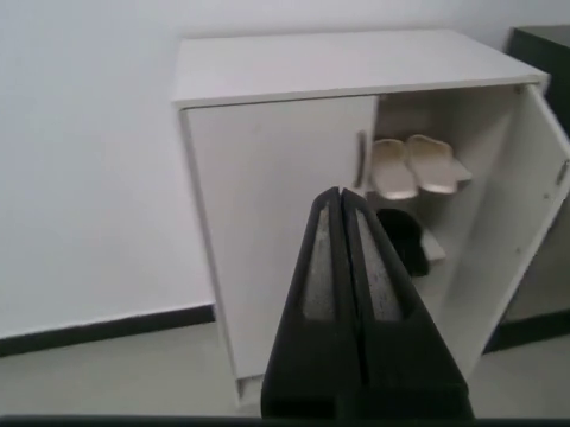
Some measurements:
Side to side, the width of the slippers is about 3.0 inches.
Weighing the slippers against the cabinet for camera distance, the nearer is the cabinet.
